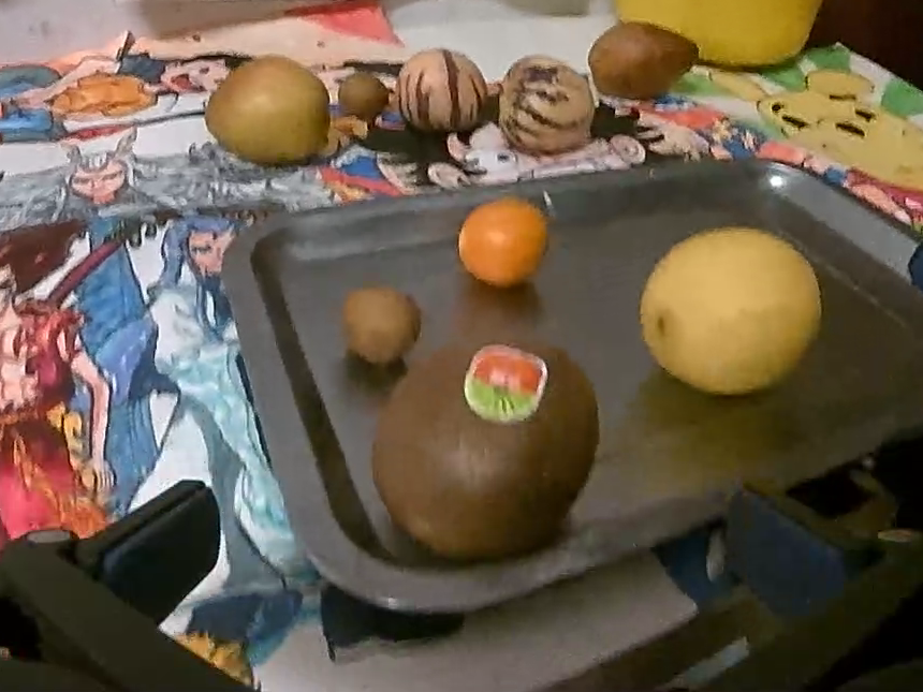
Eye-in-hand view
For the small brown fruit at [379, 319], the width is 2.6 cm.
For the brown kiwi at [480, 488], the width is 5.5 cm.
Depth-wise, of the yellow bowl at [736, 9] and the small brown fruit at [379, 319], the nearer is the small brown fruit.
